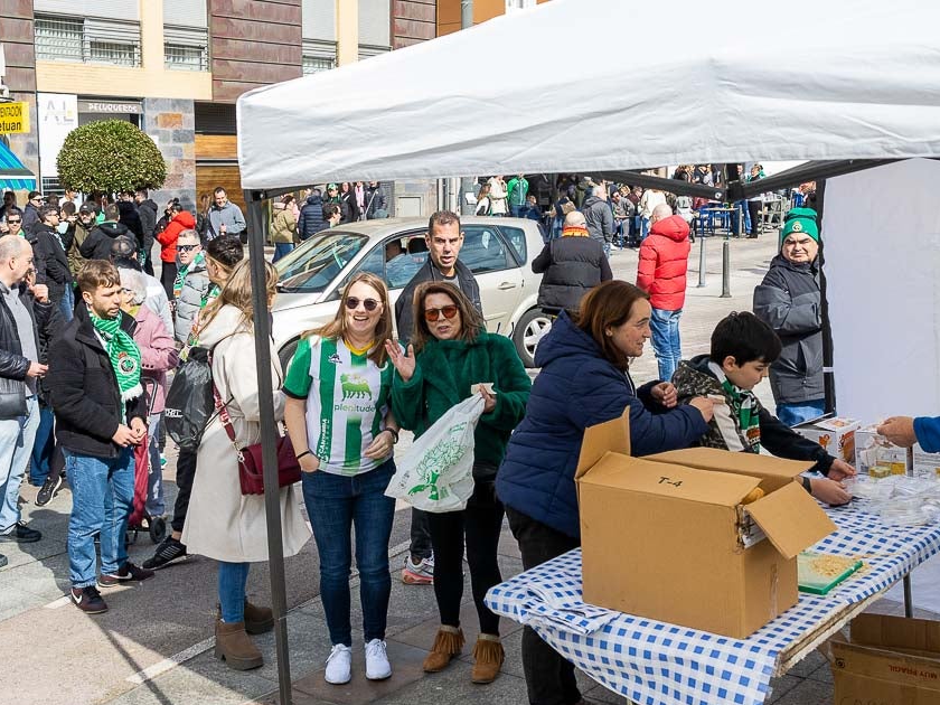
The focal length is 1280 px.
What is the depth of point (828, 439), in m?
4.852
